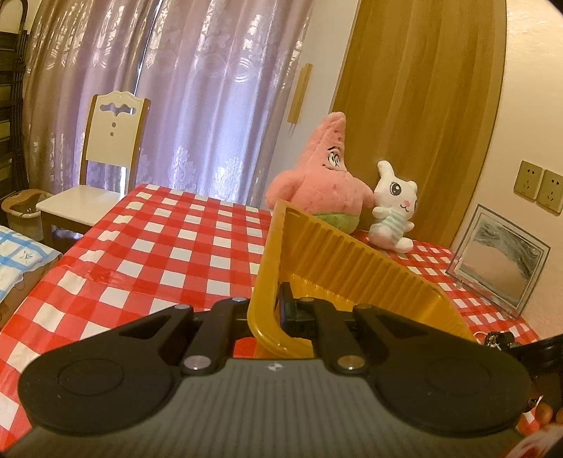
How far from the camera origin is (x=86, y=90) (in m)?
1.037

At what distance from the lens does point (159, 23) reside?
3.179 ft

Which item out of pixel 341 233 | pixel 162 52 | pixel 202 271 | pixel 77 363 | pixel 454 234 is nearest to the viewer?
pixel 77 363

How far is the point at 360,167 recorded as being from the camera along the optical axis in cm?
54.3

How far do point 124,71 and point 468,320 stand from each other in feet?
5.337

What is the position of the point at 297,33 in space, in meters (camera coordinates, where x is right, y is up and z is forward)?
(0.113, 0.960, 1.083)

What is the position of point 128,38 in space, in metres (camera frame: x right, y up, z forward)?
(-0.774, 0.971, 0.966)

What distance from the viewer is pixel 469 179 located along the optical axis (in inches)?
23.07

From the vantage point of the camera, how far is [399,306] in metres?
0.272

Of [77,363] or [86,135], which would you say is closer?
[77,363]

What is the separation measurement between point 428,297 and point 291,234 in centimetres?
18.2

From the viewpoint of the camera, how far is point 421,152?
1.787 ft

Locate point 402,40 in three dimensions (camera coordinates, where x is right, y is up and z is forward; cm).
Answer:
(28.5, 40.8, 43.2)

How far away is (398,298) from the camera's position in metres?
0.271

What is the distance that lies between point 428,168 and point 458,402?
651 mm

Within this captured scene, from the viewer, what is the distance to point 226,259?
349 mm

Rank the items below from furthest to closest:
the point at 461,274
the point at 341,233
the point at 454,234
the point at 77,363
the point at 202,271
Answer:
the point at 454,234 > the point at 461,274 > the point at 202,271 > the point at 341,233 > the point at 77,363

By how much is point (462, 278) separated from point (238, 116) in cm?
119.5

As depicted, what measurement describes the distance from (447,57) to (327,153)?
17.07 inches

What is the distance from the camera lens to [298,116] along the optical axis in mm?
828

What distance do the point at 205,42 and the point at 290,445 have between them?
143.6cm

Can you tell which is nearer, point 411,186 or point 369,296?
point 369,296

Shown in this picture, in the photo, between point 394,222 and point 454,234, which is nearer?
point 394,222
